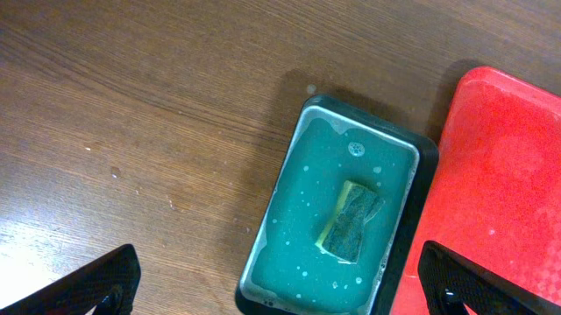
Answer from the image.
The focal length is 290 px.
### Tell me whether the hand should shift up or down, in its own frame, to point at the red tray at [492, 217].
down

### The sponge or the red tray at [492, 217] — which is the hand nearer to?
the sponge

